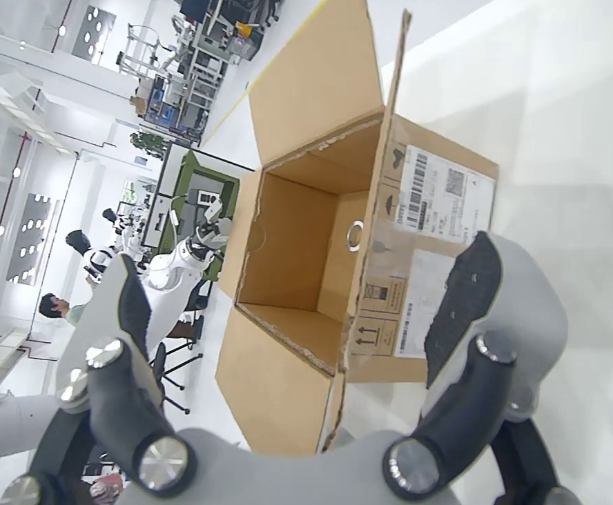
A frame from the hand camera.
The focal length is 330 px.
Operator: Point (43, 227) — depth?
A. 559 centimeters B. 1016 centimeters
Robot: A
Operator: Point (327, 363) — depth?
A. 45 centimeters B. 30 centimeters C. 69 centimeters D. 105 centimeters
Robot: B
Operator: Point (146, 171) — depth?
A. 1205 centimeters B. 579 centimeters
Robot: B
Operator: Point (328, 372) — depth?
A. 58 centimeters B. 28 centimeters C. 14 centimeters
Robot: B
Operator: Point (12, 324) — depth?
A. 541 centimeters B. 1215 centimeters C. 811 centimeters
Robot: A
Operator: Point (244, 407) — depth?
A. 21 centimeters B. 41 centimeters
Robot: B
